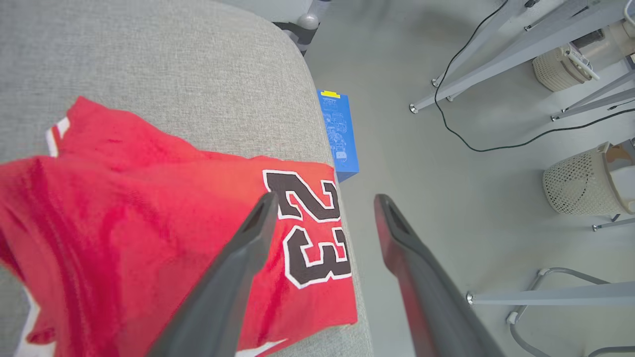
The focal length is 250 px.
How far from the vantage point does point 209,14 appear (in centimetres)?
25.7

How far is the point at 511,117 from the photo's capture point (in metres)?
1.26

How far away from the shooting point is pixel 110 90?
0.18 meters

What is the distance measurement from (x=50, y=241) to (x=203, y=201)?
0.09 metres

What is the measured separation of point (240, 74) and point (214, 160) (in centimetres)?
9.8

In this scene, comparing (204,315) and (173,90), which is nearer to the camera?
(204,315)

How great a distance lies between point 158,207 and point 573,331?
1.49 m

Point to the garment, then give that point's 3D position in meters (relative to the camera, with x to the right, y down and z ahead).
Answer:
[123,208], at (-0.132, 0.021, 0.164)

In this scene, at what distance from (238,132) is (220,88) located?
0.05 m

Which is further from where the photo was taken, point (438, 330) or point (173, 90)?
point (173, 90)

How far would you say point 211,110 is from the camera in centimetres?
21.5

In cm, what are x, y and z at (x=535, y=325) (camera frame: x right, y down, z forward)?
(83.9, 56.7, 89.4)

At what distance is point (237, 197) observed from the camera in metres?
0.20

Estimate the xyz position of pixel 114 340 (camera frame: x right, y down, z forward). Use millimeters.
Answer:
(-123, 99, 142)

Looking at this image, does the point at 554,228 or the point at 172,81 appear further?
the point at 554,228

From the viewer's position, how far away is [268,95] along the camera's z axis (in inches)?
9.88

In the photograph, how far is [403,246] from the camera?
0.08 metres

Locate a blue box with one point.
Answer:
[340, 134]

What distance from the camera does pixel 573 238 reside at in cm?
114.3

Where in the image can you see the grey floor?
[421, 164]
